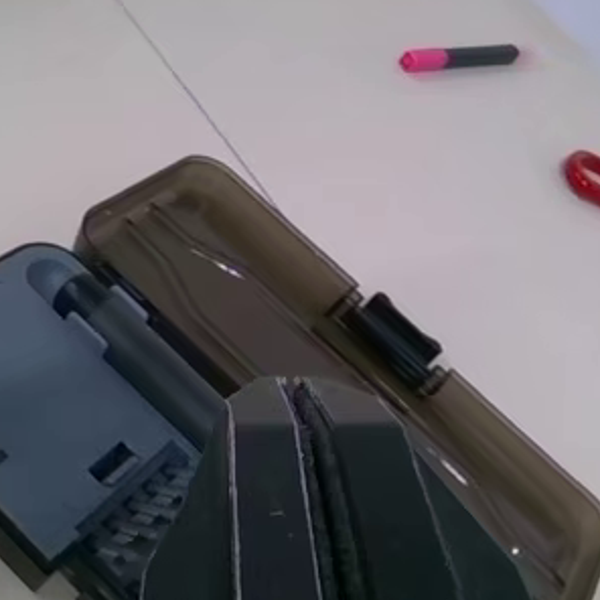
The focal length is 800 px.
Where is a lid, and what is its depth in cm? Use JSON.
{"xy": [199, 246], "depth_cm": 29.1}
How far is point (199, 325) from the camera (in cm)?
26.8
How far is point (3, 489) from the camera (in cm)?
19.5
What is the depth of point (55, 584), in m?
0.201
